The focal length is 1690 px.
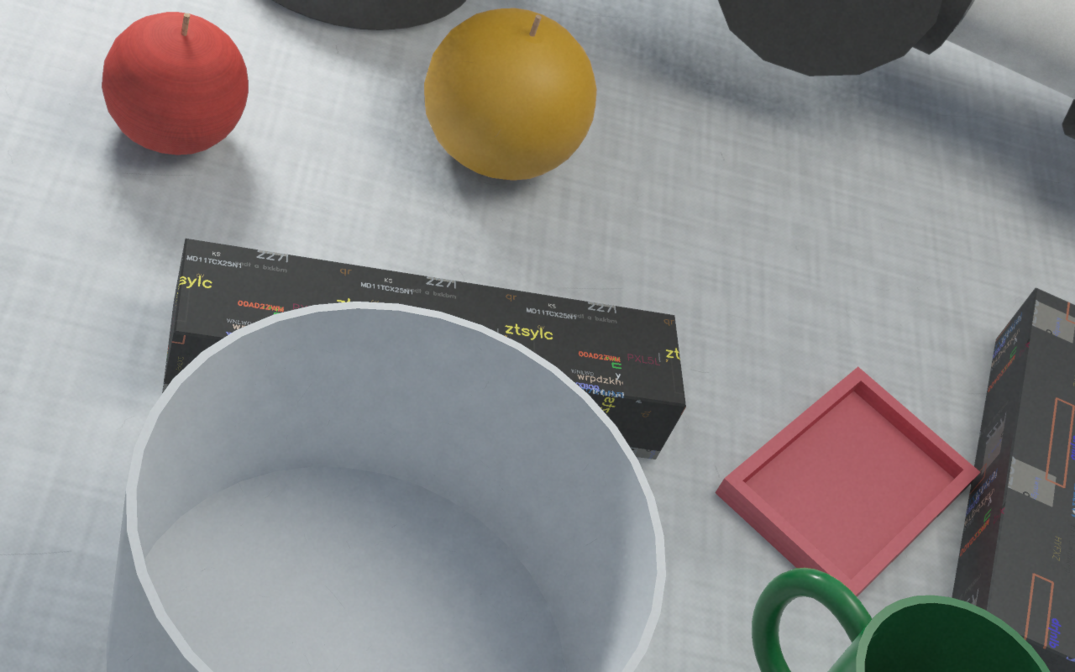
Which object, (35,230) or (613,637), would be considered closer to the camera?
(613,637)

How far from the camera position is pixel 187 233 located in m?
0.695

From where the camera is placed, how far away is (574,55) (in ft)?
2.404

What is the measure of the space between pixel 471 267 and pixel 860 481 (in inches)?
7.43

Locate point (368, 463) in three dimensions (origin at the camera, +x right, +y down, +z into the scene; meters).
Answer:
(-0.064, 0.048, 0.637)

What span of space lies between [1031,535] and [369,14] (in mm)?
381

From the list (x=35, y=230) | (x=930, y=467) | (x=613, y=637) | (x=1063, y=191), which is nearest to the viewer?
(x=613, y=637)

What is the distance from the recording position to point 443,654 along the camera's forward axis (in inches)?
23.60

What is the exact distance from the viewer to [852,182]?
2.747 ft

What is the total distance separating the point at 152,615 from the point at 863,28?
0.463m

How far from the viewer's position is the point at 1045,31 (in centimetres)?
79.3

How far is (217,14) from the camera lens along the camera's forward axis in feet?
2.573

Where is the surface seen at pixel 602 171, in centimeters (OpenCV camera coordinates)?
(3.1, -7.7, 79.1)

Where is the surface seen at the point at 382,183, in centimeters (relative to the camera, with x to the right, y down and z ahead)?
(-6.8, -6.7, 74.5)

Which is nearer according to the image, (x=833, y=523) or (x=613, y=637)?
(x=613, y=637)

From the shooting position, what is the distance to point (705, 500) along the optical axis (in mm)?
683

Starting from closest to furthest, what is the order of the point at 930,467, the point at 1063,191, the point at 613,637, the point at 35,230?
1. the point at 613,637
2. the point at 35,230
3. the point at 930,467
4. the point at 1063,191

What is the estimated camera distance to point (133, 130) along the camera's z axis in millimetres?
693

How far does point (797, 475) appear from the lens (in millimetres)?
701

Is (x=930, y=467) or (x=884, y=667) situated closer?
(x=884, y=667)

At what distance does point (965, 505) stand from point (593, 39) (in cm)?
30.0

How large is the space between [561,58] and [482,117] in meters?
0.043

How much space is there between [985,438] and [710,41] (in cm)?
26.5
